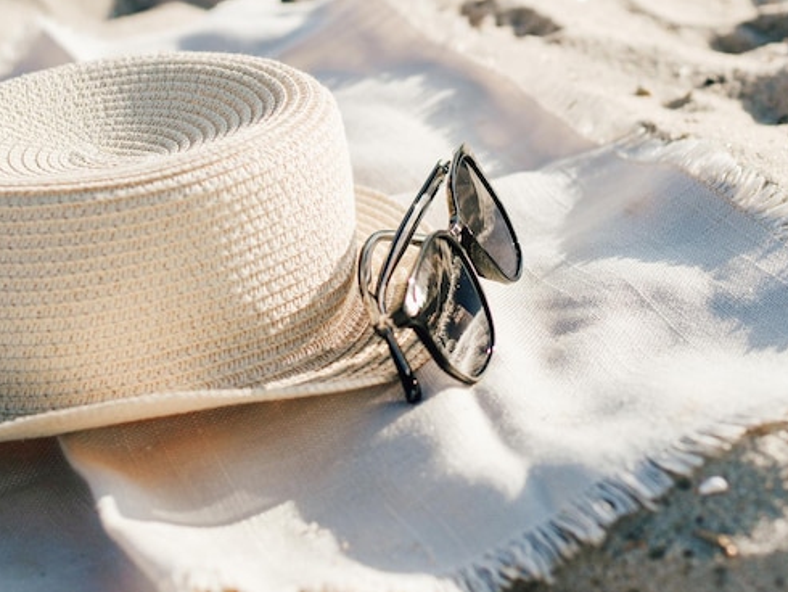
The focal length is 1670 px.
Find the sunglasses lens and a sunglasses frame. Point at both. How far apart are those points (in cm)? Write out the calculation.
Sunglasses lens: at (452, 309), depth: about 64.9 cm
Sunglasses frame: at (425, 242), depth: about 64.0 cm
Gap in the image plane: about 2.8 cm
Depth gap = 64.9 - 64.0 = 0.9 cm
Distance = sqrt(gap in the image plane^2 + depth gap^2) = sqrt(2.8^2 + 0.9^2) = 2.9 cm
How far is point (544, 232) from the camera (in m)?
0.774
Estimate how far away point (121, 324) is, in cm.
62.3
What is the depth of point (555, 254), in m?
0.747
